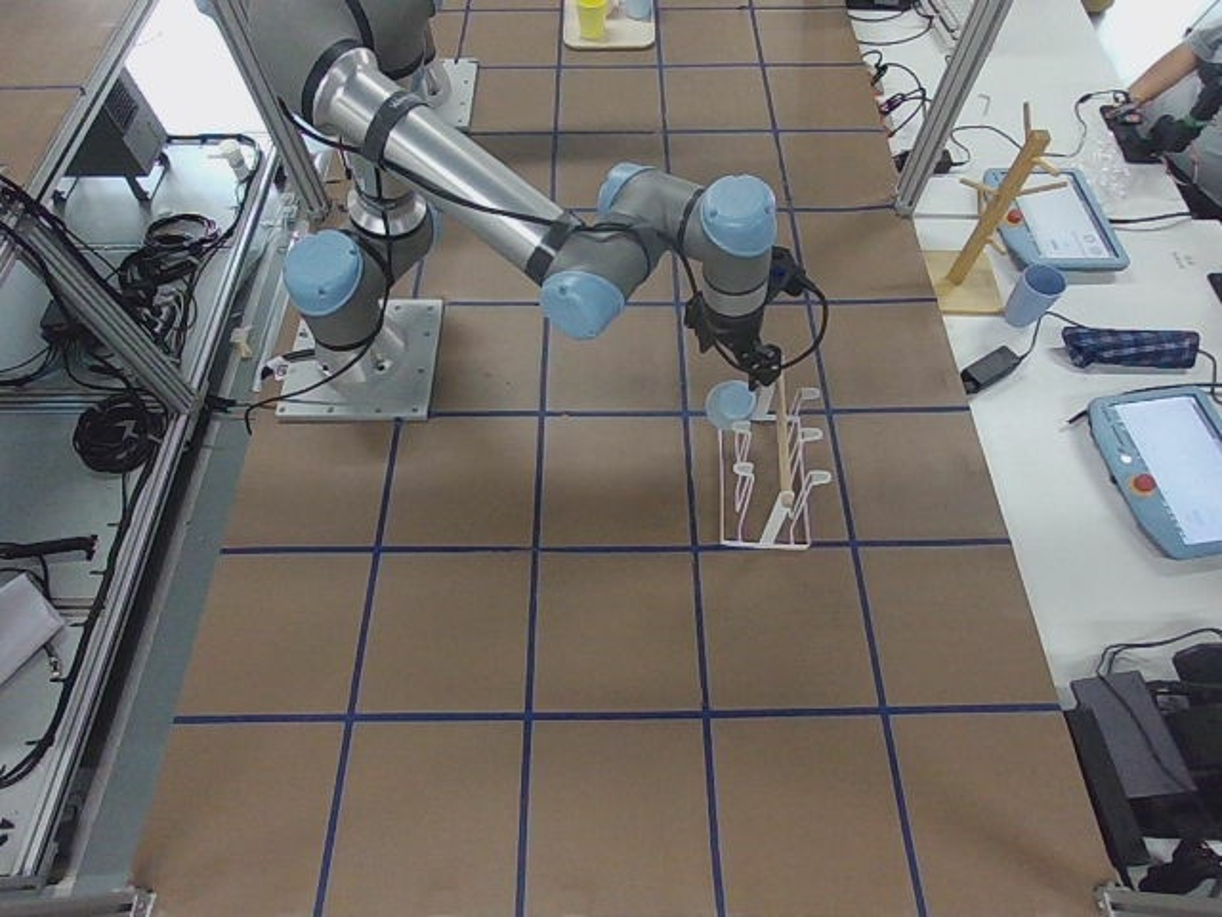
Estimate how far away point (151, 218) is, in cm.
231.7
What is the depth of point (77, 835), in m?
1.58
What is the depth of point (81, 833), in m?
1.59
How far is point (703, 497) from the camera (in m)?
1.10
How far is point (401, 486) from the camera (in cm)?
111.6
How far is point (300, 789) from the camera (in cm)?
90.2
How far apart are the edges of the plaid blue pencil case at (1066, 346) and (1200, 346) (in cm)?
23.9
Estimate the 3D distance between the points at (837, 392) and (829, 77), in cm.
88.4
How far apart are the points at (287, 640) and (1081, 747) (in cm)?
108.0
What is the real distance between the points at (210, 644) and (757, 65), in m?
1.62
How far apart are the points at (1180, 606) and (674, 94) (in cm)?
137.8
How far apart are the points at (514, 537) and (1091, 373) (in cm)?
109.5
